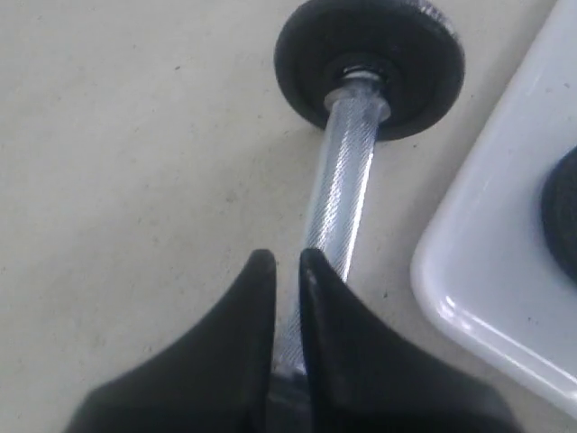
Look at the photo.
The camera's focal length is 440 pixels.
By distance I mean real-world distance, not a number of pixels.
**Question:** Any idea how far the point at column 548, row 273 is from the point at column 491, row 165? Answer in a sentence.
**Answer:** Measured point to point, the point at column 548, row 273 and the point at column 491, row 165 are 0.066 m apart.

**Question:** hey which is further back, the point at column 489, row 22 or the point at column 517, row 271
Answer in a sentence.
**Answer:** In terms of distance to the camera, between the point at column 489, row 22 and the point at column 517, row 271 the larger belongs to the point at column 489, row 22.

**Question:** Is the point at column 544, row 389 less than 0.09 m out from the lens? (yes/no)
**Answer:** no

**Question:** Is the point at column 498, row 359 nearer to the point the photo was taken from than the point at column 32, row 212? (yes/no)
**Answer:** yes

**Question:** If you stretched a string from the point at column 498, row 359 straight to the point at column 544, row 389, how long would it be? Answer in a sentence.
**Answer:** From the point at column 498, row 359 to the point at column 544, row 389 it is 0.025 m.

